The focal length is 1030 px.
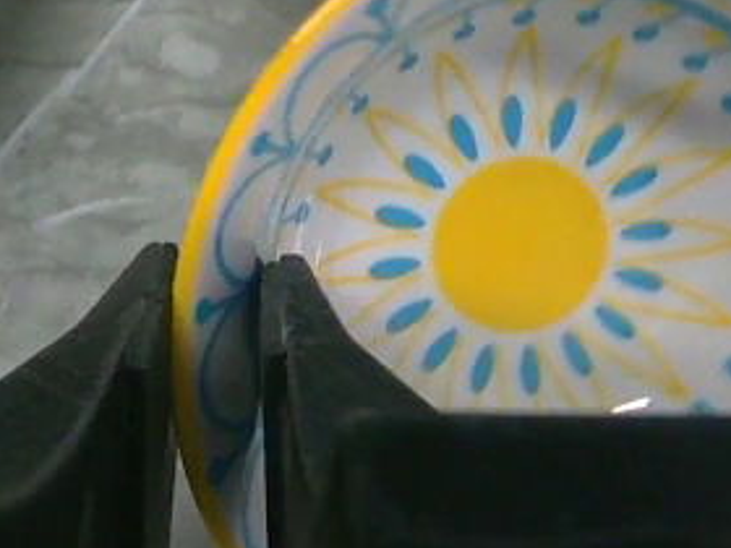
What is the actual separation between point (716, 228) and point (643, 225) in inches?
0.46

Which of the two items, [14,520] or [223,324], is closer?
[14,520]

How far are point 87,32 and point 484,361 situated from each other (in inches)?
3.47

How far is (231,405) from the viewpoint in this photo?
0.477 ft

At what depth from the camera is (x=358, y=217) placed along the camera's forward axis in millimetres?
171

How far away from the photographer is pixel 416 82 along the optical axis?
0.530 ft

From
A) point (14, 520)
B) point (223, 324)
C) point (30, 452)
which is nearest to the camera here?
point (14, 520)

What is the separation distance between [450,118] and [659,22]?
0.035 metres

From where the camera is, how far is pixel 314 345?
0.105 metres

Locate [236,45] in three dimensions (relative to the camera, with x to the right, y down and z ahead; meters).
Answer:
(-0.022, -0.039, 0.172)

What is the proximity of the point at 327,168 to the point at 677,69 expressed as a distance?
5.7 cm

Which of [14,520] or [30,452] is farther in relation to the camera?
[30,452]

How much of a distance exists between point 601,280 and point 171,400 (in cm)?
8.7

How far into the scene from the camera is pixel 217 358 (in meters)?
0.142

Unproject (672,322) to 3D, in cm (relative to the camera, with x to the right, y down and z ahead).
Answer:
(5.2, 0.8, 18.2)

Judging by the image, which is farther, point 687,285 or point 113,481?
point 687,285

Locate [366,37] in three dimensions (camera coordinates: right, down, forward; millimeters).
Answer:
(0, -33, 143)

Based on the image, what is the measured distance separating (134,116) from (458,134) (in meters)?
0.055

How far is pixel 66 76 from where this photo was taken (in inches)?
6.61

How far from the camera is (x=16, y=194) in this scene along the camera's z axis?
172 mm

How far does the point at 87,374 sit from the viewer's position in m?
0.095

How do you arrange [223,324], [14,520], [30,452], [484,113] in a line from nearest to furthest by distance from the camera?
1. [14,520]
2. [30,452]
3. [223,324]
4. [484,113]

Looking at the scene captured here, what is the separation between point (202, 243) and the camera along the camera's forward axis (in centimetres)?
13.6
